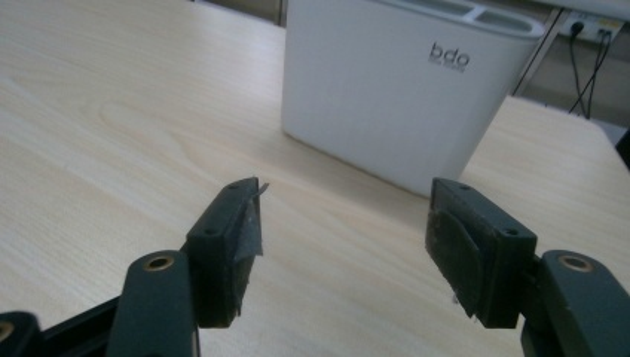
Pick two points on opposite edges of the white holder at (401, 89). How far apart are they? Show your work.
True size ≈ 14.7 cm
Edge pixels: (282, 88), (503, 101)
Size in the image = √((503 - 282)² + (101 - 88)²) = 221 px
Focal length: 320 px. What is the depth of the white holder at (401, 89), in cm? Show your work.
Depth = focal length · true size / size in the image = 320 · 14.7 / 221 = 21.3 cm
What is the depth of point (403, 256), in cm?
19.0
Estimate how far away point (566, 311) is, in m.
0.054
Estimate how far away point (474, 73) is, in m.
0.169
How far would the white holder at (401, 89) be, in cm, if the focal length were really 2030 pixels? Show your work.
Depth = focal length · true size / size in the image = 2030 · 14.7 / 221 = 135.0 cm
